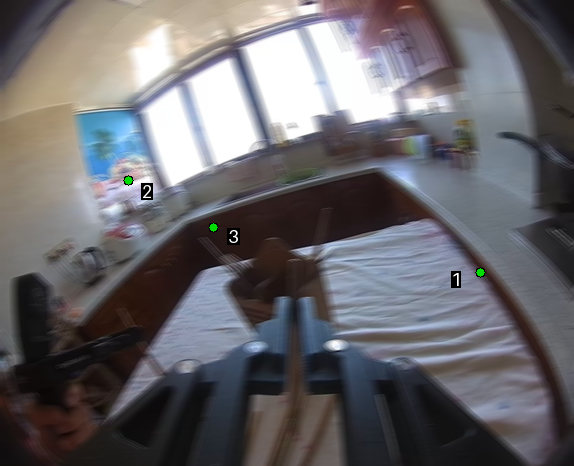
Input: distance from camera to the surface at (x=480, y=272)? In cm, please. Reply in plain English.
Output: The camera is separated from the surface at (x=480, y=272) by 34.1 centimetres.
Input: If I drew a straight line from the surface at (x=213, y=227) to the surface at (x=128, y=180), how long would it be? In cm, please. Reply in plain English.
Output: Measured in 3D, the distance from the surface at (x=213, y=227) to the surface at (x=128, y=180) is 117.2 centimetres.
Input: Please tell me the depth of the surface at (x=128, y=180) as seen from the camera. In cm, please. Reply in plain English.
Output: The camera's distance to the surface at (x=128, y=180) comes out to 167.5 centimetres.
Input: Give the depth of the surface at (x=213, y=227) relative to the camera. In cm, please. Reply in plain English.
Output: The surface at (x=213, y=227) has a depth from the camera of 153.0 centimetres.
